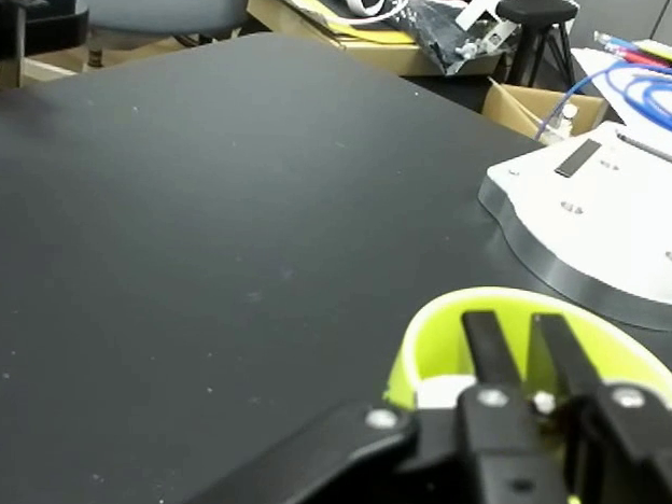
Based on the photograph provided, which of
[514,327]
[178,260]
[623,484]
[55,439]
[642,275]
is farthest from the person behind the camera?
[642,275]

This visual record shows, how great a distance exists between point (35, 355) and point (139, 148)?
0.186 meters

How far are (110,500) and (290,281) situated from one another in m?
0.153

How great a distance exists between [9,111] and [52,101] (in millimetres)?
28

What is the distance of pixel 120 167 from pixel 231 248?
0.089 m

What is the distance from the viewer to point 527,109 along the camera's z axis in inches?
60.61

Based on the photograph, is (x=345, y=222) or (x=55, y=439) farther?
(x=345, y=222)

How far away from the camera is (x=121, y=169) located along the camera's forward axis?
1.430 feet

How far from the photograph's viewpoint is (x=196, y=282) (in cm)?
36.7

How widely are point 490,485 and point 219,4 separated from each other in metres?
1.684

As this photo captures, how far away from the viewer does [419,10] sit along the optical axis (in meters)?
1.563

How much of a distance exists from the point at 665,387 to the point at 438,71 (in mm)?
1444

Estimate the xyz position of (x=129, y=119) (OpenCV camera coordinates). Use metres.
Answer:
(-0.124, -0.080, 0.488)

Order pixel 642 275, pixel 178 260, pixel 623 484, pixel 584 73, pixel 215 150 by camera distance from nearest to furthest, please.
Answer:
pixel 623 484 < pixel 178 260 < pixel 642 275 < pixel 215 150 < pixel 584 73

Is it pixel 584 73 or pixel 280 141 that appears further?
pixel 584 73

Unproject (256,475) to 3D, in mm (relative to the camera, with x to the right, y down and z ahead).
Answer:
(-11, 30, 106)

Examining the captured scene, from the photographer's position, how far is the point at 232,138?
501 mm

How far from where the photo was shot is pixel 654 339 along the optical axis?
16.51 inches

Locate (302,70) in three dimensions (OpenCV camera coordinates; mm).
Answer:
(-26, -143, 628)

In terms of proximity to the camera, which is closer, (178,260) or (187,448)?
(187,448)

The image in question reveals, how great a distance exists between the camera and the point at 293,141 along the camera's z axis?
1.696ft

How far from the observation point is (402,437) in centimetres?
11.6

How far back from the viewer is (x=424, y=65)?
61.87 inches
